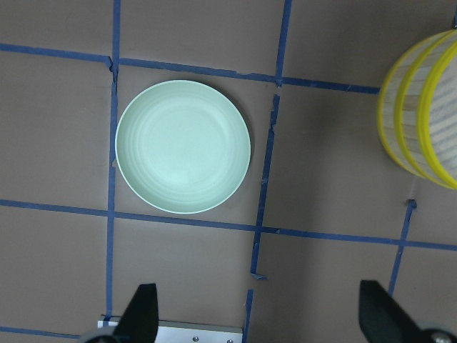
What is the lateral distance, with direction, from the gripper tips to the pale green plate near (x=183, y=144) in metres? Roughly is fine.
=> Left 0.09 m.
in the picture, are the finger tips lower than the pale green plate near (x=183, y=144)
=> Yes.
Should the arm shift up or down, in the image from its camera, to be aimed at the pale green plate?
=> Up.
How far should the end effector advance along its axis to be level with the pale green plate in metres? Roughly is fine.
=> ~0.36 m.
